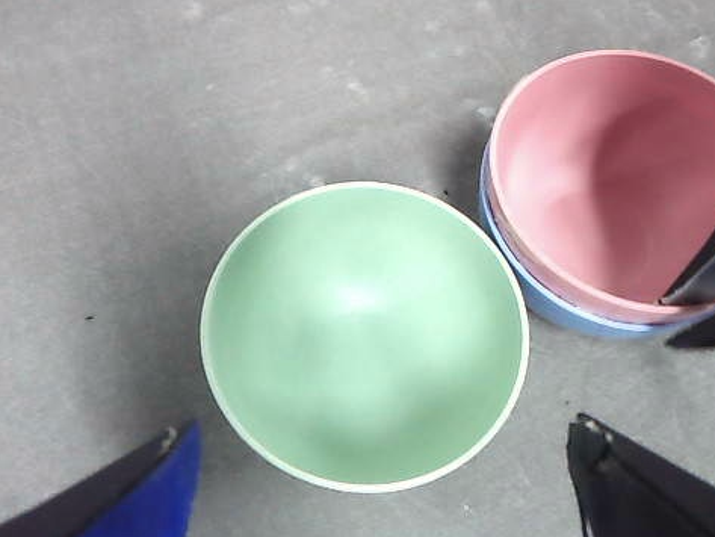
Depth to the green bowl at <362, 339>, please. I need it in cm. Number only. 39.3
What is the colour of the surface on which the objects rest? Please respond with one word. Grey
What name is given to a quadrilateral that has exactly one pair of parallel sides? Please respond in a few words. A trapezium (or trapezoid)
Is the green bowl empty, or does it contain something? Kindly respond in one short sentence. The green bowl is empty.
Please identify which of the spot at pixel <232, 416> and the spot at pixel <9, 192> is nearest the camera. spot at pixel <232, 416>
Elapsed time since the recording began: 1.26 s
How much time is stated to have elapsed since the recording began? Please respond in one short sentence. The stated elapsed time is 1.26 s.
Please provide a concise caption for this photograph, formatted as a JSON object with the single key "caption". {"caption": "A green bowl beside a pink bowl nested in a blue one, viewed from above"}
Is the spot at pixel <395, 325> farther from the camera than the blue bowl at <557, 307>, or is it the other way around? spot at pixel <395, 325>
